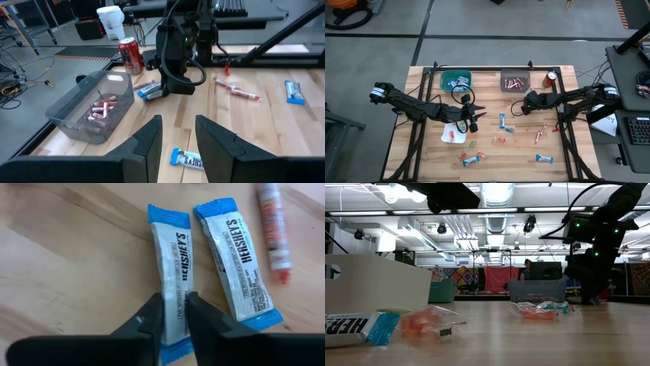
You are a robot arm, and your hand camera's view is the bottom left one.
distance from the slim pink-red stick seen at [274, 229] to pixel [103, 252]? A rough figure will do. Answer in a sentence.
The segment joining the slim pink-red stick seen at [274, 229] and pixel [103, 252] has a length of 99 mm.
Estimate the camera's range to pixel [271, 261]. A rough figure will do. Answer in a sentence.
Measured from the camera, pixel [271, 261] is 95 mm away.
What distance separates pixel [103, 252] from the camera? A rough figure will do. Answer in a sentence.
The picture puts pixel [103, 252] at a depth of 92 mm.
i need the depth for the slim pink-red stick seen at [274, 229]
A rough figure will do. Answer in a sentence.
The depth of the slim pink-red stick seen at [274, 229] is 95 mm.
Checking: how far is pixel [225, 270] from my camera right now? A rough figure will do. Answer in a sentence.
From the look of it, pixel [225, 270] is 86 mm from the camera.
